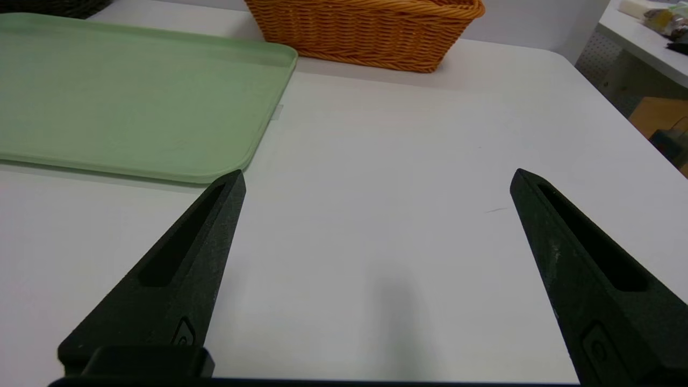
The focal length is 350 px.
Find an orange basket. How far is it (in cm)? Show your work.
Position in the image: (366, 32)
Edge pixels: (264, 36), (459, 36)
Apparent size = 459 - 264 = 195 px
Real size ≈ 23.7 cm
Distance = focal length · real size / apparent size = 350 · 23.7 / 195 = 42.5 cm
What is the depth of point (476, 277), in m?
0.224
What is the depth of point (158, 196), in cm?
24.9
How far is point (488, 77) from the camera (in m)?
0.458
